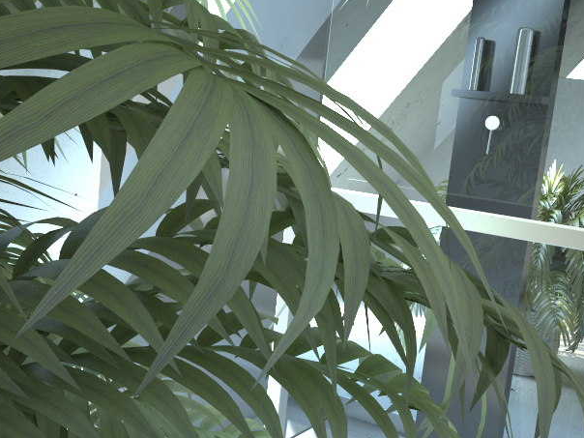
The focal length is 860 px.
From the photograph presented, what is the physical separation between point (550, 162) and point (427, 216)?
22 centimetres

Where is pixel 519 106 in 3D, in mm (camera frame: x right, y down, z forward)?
(378, -186, 1452)

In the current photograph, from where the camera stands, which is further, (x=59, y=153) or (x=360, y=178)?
(x=59, y=153)

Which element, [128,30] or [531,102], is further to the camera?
[531,102]

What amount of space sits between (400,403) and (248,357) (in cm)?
9

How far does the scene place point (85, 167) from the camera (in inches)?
77.7

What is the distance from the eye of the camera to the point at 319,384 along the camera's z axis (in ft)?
1.51

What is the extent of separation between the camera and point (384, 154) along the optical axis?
212 mm

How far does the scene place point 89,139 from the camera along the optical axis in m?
0.46

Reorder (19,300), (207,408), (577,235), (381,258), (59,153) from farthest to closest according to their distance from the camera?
(59,153) → (577,235) → (207,408) → (381,258) → (19,300)

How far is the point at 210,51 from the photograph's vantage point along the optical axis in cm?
23

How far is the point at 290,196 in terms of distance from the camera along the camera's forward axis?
0.44 metres

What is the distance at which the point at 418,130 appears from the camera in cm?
155

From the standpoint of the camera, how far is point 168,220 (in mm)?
460

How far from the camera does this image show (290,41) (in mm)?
1669

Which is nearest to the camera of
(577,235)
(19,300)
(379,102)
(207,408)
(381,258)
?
(19,300)

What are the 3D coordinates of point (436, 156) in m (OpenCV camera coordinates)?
(0.25, -0.11, 1.53)

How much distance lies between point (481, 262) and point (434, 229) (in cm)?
10

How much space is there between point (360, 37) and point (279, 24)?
0.18m

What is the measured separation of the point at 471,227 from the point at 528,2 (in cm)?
39

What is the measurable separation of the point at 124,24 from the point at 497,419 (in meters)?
1.43

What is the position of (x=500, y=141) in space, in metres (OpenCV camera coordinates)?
(0.35, -0.13, 1.47)

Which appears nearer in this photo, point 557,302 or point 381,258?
point 381,258
